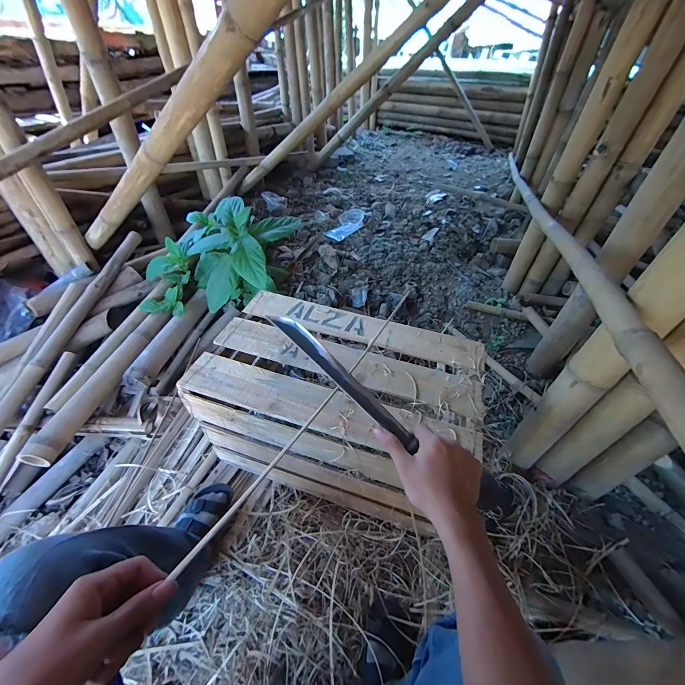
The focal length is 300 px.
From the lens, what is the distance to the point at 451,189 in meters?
2.380

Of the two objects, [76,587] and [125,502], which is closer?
[76,587]

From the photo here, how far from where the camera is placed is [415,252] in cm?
168.9

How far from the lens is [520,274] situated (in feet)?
4.620

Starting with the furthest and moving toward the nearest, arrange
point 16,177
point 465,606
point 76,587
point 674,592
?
point 16,177, point 674,592, point 465,606, point 76,587

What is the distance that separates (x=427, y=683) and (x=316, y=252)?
156.1 centimetres

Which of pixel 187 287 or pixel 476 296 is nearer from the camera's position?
pixel 187 287

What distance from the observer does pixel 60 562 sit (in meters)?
0.309

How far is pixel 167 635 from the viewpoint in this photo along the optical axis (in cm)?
60.0

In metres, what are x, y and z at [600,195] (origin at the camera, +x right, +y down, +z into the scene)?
(0.970, -0.554, 1.127)

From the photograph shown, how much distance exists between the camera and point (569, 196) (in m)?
1.151

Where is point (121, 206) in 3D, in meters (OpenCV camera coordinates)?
(-0.695, -0.427, 0.942)

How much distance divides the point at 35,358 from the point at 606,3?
2.741m

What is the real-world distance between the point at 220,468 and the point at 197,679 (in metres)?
0.403

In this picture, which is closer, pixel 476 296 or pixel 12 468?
pixel 12 468

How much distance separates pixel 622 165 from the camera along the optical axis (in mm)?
1050

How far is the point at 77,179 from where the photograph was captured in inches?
49.58

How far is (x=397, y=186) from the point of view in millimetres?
2431

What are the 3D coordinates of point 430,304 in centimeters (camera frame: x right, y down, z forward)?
(41.7, -18.1, 141.8)

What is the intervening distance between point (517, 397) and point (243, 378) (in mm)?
967

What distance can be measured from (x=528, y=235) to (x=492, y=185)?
137.4 cm

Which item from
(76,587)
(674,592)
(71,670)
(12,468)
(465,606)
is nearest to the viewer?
(71,670)

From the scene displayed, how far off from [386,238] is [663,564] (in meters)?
1.661
